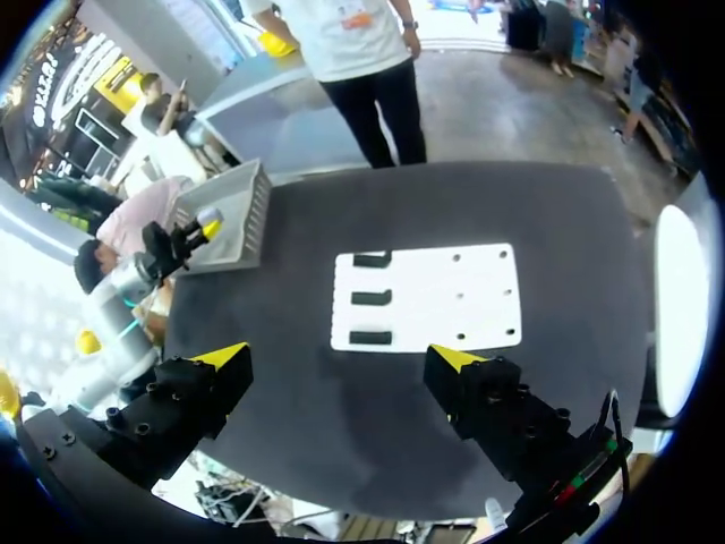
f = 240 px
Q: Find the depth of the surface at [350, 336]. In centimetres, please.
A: 35.6 cm
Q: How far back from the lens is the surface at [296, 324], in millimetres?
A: 401 mm
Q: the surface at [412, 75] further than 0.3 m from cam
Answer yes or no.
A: yes
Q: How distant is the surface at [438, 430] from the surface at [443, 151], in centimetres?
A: 140.0 cm
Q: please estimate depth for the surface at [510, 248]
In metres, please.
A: 0.321 m
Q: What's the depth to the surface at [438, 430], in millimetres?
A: 277 mm
